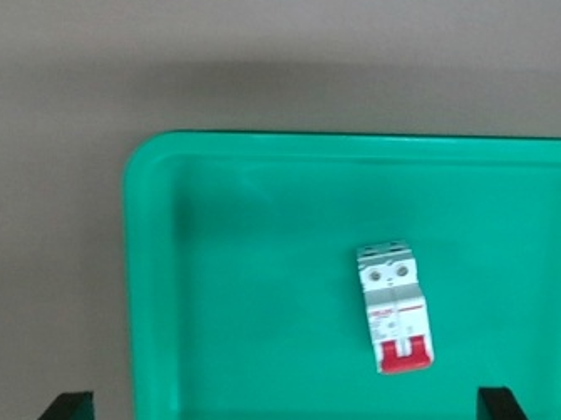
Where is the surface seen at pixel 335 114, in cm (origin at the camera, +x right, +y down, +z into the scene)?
(3.7, -6.3, 42.6)

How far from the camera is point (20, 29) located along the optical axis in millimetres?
420

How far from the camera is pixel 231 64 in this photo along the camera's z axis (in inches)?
16.51

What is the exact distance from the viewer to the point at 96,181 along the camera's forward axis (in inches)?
17.63

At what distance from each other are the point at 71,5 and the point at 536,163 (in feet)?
1.046

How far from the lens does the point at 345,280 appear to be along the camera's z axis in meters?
0.460

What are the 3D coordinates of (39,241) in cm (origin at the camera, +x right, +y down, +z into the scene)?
(-16.6, 2.1, 46.3)

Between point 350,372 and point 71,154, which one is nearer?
point 71,154

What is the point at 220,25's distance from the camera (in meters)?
0.412

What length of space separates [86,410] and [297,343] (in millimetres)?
334

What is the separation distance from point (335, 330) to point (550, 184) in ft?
0.597

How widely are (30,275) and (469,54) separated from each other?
13.27 inches

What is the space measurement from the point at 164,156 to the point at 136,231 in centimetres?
5.5

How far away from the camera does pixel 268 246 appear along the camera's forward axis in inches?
17.93

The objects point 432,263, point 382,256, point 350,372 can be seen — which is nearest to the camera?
point 382,256

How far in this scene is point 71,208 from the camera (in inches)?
17.89

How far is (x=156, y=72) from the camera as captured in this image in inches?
16.68

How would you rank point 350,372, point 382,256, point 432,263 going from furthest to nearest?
1. point 350,372
2. point 432,263
3. point 382,256

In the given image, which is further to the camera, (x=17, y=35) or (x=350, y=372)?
(x=350, y=372)

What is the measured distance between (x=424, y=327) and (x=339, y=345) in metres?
0.094

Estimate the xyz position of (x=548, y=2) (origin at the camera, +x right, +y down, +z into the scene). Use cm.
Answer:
(17.2, -13.3, 39.6)

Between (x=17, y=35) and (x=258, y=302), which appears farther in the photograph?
(x=258, y=302)

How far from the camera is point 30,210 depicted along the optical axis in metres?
0.456
